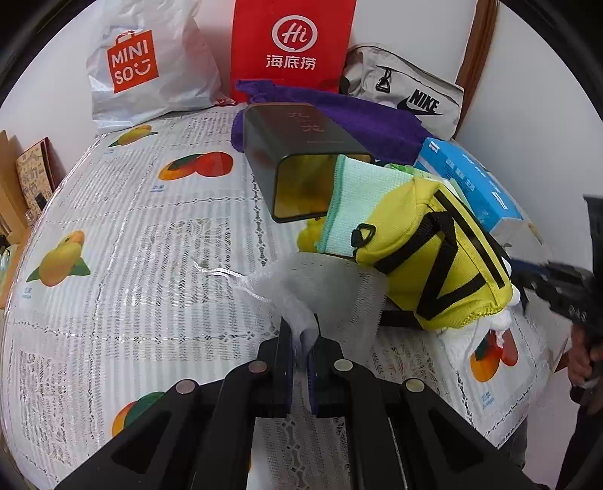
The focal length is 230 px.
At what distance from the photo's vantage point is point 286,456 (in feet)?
0.292

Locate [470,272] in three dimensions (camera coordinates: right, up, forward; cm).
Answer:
(10.2, -0.7, 10.9)

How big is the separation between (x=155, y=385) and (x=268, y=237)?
0.129 m

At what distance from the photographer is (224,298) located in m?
0.138

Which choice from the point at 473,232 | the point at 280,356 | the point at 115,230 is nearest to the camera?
the point at 280,356

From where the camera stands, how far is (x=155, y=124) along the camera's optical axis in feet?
0.929

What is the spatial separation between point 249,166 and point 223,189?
1.88 inches

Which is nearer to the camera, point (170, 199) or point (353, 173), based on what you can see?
point (353, 173)

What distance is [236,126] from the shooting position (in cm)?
22.1

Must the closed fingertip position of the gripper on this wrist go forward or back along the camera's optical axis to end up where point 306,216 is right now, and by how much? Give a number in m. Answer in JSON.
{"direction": "forward", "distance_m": 0.060}

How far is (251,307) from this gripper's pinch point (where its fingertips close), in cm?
2.9

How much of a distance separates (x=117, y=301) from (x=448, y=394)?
235mm

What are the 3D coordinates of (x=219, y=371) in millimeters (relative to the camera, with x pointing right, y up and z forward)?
(-43, -60, 112)

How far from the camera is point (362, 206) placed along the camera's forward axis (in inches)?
5.56

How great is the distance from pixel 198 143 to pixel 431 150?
30.7 cm

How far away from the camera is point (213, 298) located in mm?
137

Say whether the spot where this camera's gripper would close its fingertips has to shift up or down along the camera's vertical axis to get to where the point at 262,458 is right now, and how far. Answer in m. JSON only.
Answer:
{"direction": "down", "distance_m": 0.067}

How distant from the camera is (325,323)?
0.127 m

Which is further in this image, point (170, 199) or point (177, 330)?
point (170, 199)

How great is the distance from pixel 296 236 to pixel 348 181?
60 millimetres

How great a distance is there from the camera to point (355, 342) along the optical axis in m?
0.127

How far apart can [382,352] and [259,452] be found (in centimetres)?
9.4

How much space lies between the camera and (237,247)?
164mm

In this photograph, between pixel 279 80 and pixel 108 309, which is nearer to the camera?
pixel 108 309

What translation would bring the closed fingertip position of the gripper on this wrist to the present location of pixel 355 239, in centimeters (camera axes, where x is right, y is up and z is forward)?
(3.5, 4.8, 0.6)

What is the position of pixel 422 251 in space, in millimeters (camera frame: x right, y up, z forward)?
(70, 6, 117)

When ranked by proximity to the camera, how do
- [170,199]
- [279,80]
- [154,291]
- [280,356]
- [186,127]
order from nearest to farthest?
[280,356] → [154,291] → [170,199] → [186,127] → [279,80]
